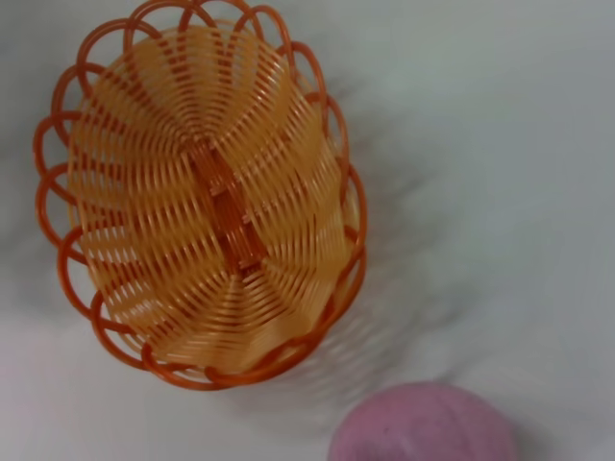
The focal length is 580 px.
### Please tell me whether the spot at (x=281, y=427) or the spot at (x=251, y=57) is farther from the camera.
The spot at (x=251, y=57).

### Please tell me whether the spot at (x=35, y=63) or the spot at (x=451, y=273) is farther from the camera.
The spot at (x=35, y=63).

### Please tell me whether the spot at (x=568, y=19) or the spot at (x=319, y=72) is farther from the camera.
The spot at (x=568, y=19).

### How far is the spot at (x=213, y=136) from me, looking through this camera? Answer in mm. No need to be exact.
266 millimetres.

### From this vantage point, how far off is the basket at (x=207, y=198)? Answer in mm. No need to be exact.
255 millimetres.

